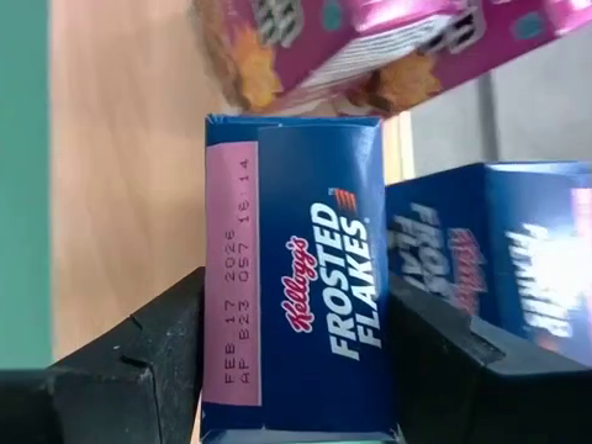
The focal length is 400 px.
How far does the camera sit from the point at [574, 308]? 12.2 cm.
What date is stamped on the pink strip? The pink strip is stamped with the date FEB 17 2026.
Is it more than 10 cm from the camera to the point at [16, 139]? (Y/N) Y.
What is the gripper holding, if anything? It is holding a small blue box of Kellogg's Frosted Flakes between its black fingers.
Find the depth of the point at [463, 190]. 12.5 cm.
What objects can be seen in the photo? Blue cereal boxes, purple-pink boxes and black gripper fingers.
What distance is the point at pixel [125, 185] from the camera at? 19.4 cm.
